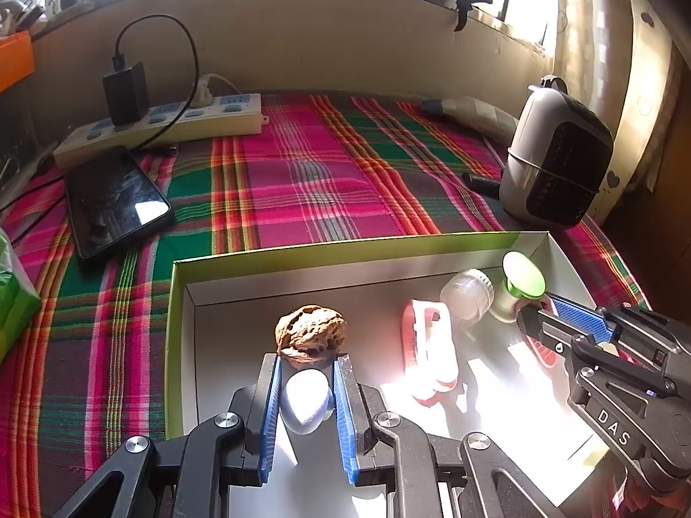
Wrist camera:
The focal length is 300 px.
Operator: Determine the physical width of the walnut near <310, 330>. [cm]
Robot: Maybe 3.1 cm.
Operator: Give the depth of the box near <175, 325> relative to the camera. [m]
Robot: The depth is 0.110 m.
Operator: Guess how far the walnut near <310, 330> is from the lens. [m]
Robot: Approximately 0.116 m.
